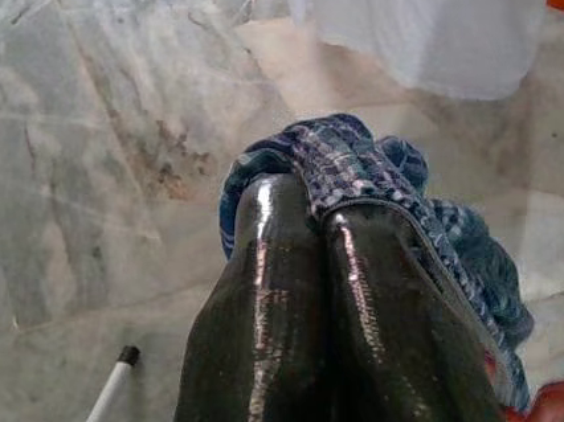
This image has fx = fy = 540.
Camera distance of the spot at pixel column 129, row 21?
In this image, the depth of the spot at pixel column 129, row 21 is roughly 1141 mm.

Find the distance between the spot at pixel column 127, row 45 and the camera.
The spot at pixel column 127, row 45 has a depth from the camera of 1115 mm.

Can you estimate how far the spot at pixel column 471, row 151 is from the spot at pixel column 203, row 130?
A straight line from the spot at pixel column 203, row 130 to the spot at pixel column 471, row 151 would be 466 mm long.

